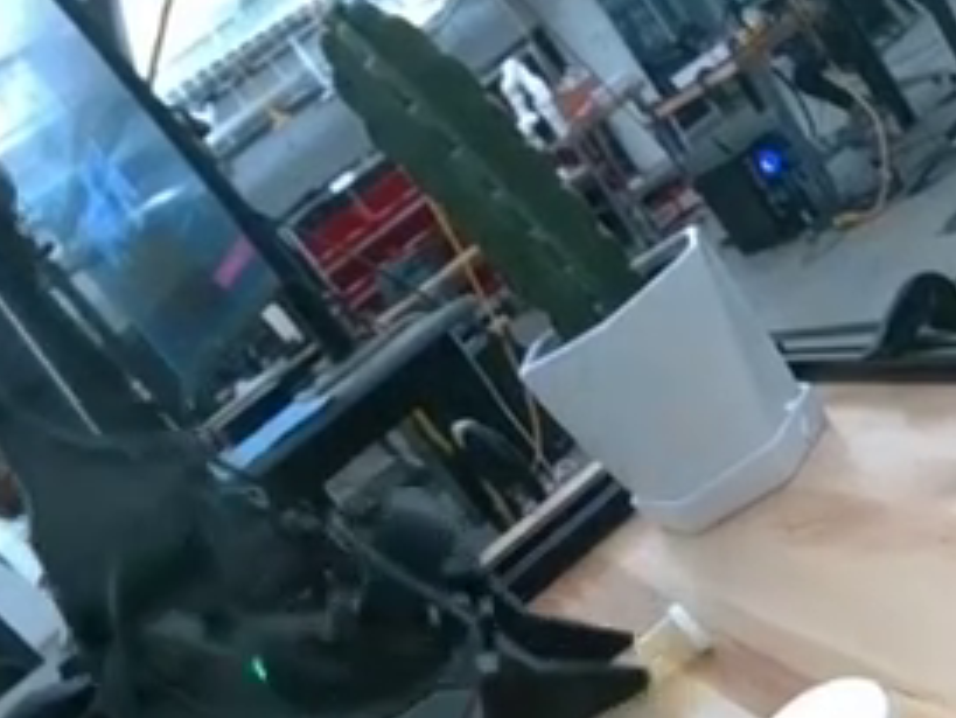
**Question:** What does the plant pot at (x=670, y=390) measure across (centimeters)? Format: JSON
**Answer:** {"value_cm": 12.5}

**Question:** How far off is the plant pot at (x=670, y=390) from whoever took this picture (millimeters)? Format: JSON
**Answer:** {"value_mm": 648}

